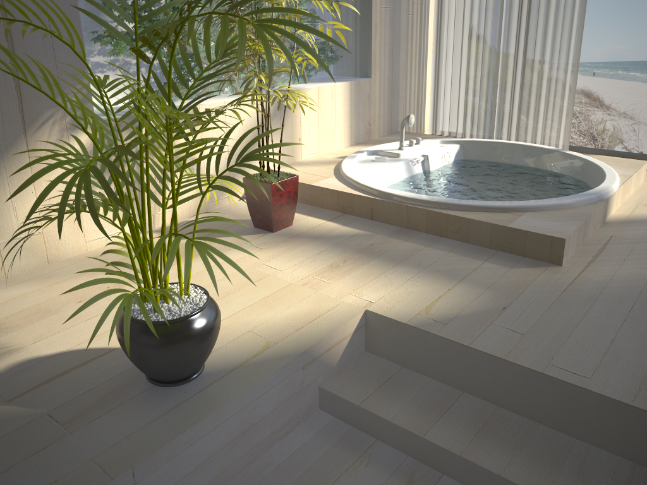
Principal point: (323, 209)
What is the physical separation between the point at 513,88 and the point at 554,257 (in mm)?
2339

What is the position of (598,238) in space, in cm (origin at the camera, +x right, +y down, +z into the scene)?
(130, 14, 265)

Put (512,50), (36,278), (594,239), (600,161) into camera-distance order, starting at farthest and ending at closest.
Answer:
(512,50) → (600,161) → (594,239) → (36,278)

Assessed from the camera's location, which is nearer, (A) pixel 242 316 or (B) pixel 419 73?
(A) pixel 242 316

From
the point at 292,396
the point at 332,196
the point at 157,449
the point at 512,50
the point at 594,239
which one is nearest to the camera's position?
the point at 157,449

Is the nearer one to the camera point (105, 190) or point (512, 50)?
point (105, 190)

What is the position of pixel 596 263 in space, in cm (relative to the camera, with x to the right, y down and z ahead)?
(116, 23, 238)

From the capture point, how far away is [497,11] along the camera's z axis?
432cm

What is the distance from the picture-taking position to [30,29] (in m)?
2.26

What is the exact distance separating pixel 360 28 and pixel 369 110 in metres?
0.60

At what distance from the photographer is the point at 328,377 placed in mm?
1934

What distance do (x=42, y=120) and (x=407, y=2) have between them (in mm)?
2967

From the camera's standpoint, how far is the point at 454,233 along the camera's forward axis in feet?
8.70

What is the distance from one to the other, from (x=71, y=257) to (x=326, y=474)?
1569 millimetres

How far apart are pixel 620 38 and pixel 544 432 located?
43.1 ft

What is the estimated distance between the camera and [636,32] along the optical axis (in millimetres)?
12323

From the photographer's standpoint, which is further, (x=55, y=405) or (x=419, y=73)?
(x=419, y=73)

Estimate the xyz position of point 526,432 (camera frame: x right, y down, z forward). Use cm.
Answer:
(60, 67, 166)

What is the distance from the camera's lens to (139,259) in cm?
152

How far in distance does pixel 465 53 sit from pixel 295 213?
93.0 inches

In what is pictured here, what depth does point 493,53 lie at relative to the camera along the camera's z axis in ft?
14.5

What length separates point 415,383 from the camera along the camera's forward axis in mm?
1902

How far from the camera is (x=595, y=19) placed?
1251cm
